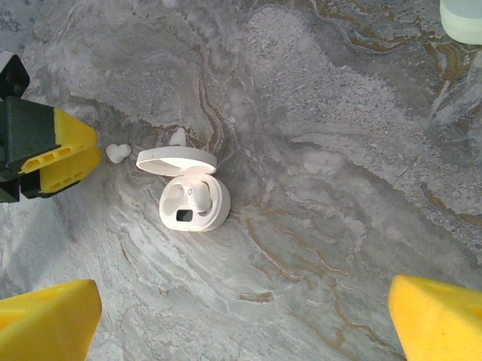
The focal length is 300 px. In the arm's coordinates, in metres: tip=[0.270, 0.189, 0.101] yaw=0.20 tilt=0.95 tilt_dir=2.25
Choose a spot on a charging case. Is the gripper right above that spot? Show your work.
Charging case: at (175, 222)
Going straight down, the gripper lands at: (329, 290)
Offset right in the image ≈ -0.100 m
Offset up in the image ≈ 0.048 m
Image right, in the arm's axes = (cos(yaw), sin(yaw)) = (cos(0.20), sin(0.20)) = (0.980, 0.199)
Image up, in the arm's axes = (-sin(yaw), cos(yaw)) = (-0.199, 0.980)
Move = offset right · image right + offset up · image up = -0.100 · (0.980, 0.199) + 0.048 · (-0.199, 0.980) = (-0.108, 0.027) m
Goal = tip + move = (0.270, 0.189) + (-0.108, 0.027) = (0.162, 0.216) m
Distance to move = √((-0.108)² + 0.027²) = 0.111 m
Lined up (within 0.02 m)? 0.111 ≥ 0.02, so no
